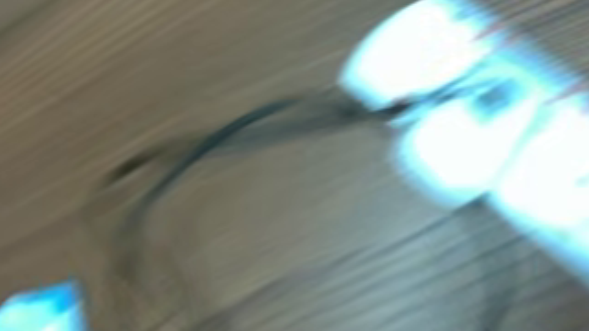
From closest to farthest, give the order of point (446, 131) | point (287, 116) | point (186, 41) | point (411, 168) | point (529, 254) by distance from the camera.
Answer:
point (446, 131) → point (529, 254) → point (411, 168) → point (287, 116) → point (186, 41)

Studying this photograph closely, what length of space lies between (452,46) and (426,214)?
9.3 cm

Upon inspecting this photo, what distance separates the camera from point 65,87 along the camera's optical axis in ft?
1.447

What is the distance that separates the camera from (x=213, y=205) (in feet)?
1.268

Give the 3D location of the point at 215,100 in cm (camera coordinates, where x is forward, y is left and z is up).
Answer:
(39.5, 5.2, 4.2)

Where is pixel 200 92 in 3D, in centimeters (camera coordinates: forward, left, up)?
(39.9, 6.2, 4.8)

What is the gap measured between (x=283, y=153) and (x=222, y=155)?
0.138 ft

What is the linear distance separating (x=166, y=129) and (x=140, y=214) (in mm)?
60

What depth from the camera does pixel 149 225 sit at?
0.402m

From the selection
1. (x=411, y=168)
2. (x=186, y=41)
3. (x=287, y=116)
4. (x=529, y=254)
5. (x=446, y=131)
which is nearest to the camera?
(x=446, y=131)

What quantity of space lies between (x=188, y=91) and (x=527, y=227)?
230 mm

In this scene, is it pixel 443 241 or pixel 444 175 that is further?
pixel 443 241

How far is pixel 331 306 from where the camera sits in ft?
1.151

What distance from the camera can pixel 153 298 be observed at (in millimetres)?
394

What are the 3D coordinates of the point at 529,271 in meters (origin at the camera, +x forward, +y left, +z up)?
(0.314, -0.125, -0.056)

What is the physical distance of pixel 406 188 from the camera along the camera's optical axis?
0.343 m

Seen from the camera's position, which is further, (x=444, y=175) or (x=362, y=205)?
(x=362, y=205)

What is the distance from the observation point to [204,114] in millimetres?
396

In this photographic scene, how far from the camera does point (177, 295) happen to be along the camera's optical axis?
1.274 ft

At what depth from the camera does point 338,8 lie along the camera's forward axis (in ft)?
1.217

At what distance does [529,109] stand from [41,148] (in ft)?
1.115

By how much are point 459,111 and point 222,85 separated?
0.171 meters
